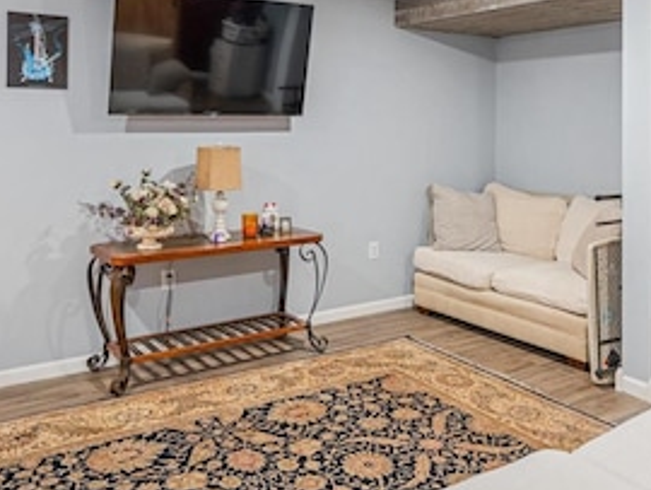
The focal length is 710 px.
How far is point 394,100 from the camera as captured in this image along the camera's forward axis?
17.2 feet

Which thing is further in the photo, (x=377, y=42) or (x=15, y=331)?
(x=377, y=42)

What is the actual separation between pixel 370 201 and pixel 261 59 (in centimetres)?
142

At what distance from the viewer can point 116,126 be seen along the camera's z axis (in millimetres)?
4217

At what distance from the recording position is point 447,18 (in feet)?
15.6

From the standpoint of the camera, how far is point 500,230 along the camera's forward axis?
209 inches

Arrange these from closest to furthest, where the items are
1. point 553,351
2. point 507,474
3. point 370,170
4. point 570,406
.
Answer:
point 507,474 < point 570,406 < point 553,351 < point 370,170

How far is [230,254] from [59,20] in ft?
5.62

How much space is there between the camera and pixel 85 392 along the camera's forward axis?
400 cm

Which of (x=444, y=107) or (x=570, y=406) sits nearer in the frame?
(x=570, y=406)

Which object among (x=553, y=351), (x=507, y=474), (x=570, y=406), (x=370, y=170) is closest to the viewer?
(x=507, y=474)

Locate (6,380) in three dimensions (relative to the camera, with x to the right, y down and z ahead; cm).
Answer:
(-173, 69, 410)

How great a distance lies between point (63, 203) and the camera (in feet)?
13.5

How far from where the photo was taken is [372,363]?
4.29 m

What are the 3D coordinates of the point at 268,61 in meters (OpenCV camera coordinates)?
(-0.36, -1.19, 4.42)

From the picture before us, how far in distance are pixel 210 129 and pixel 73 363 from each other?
1.59m

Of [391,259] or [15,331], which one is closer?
[15,331]

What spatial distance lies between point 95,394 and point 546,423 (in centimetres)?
230

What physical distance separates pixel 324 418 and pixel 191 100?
6.56 ft

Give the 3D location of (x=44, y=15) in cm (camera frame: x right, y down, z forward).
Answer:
(-157, -129, 386)

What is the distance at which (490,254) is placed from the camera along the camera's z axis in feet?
16.9

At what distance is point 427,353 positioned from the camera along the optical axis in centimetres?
444

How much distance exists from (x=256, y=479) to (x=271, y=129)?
242cm
